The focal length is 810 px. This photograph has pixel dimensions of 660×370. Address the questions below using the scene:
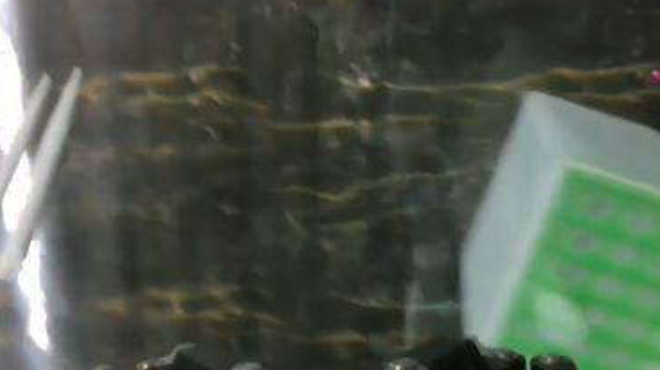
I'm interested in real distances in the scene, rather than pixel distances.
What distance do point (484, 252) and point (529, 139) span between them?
6.9 cm

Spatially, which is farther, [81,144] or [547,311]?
[81,144]

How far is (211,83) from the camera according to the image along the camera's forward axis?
19.03 inches

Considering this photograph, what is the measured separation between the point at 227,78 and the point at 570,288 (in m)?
0.233

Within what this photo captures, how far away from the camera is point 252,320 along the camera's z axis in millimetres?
545

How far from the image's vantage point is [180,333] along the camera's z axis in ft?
1.815

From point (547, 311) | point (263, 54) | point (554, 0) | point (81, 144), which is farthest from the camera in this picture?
point (81, 144)

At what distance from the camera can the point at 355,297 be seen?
1.740 ft

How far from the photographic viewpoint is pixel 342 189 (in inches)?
19.76

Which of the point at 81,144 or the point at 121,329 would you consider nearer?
the point at 81,144

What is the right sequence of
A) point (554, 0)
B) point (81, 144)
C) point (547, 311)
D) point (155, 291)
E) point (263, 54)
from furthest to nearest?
point (155, 291), point (81, 144), point (263, 54), point (554, 0), point (547, 311)

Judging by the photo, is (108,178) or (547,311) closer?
(547,311)

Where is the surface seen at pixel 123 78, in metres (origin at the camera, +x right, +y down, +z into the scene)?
(-0.125, -0.064, 0.487)

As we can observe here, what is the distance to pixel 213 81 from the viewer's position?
1.583 ft

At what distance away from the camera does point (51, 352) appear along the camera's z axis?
57.0 cm

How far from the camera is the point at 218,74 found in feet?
1.577

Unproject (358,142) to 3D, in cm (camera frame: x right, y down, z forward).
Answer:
(1.7, -2.6, 48.9)

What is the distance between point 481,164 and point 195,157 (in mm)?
175

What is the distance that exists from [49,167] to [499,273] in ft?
0.939

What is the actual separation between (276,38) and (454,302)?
20.3 cm

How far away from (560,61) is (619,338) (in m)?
0.164

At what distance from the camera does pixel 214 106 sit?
489 millimetres

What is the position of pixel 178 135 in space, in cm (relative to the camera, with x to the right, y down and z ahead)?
(-9.3, -3.0, 49.9)
